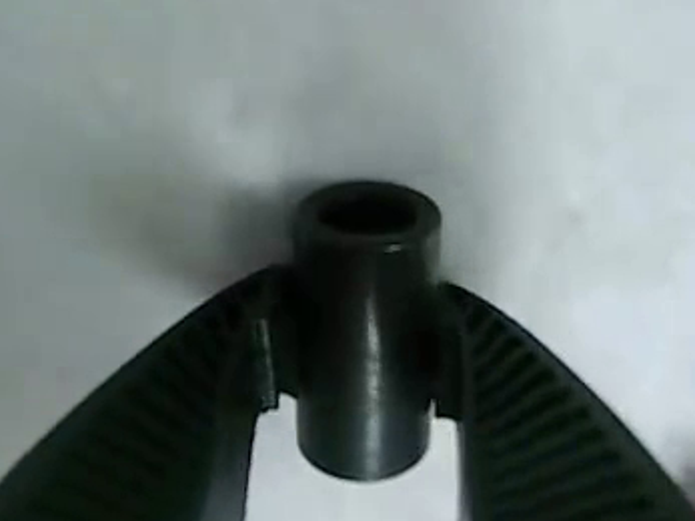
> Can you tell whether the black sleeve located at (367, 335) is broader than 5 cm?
no
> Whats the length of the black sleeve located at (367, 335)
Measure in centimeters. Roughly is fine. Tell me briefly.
The object referred to as the black sleeve located at (367, 335) is roughly 5 cm long.
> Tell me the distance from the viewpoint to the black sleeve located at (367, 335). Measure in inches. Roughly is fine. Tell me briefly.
The black sleeve located at (367, 335) sits 5 in from the camera.
